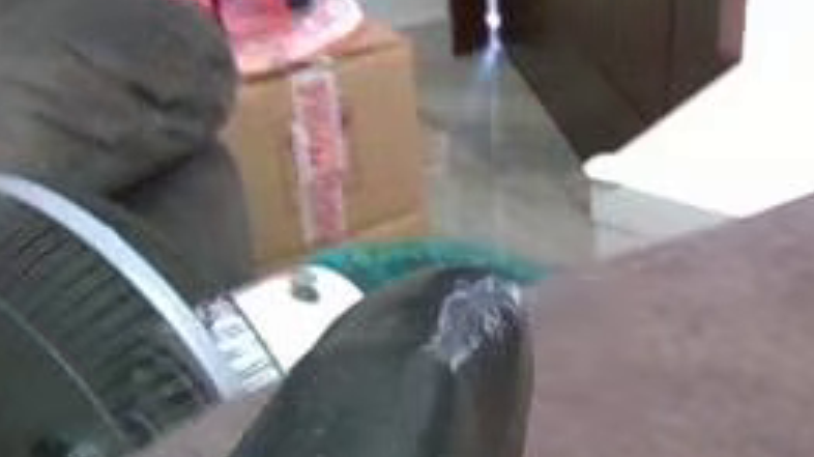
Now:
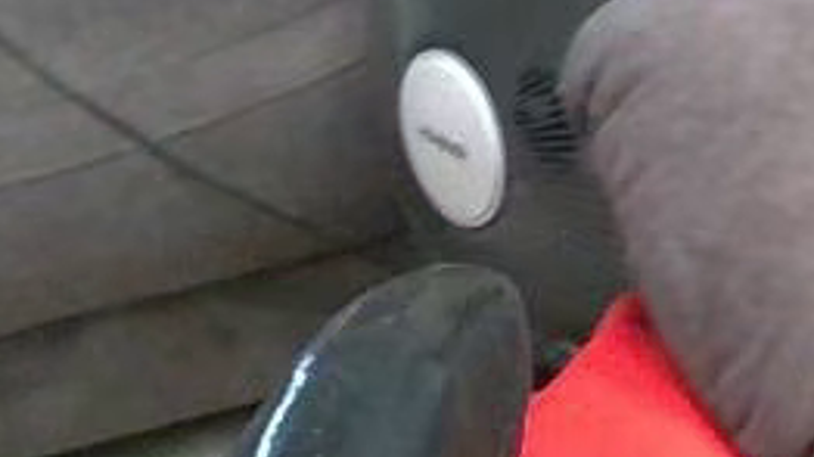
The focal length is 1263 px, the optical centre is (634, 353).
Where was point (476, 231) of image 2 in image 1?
out of view
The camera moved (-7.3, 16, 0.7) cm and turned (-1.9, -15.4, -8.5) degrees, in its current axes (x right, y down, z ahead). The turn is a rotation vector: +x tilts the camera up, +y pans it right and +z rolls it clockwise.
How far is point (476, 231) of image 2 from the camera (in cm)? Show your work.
In image 1: out of view, so can't triangulate
Depth ~ 73.3 cm
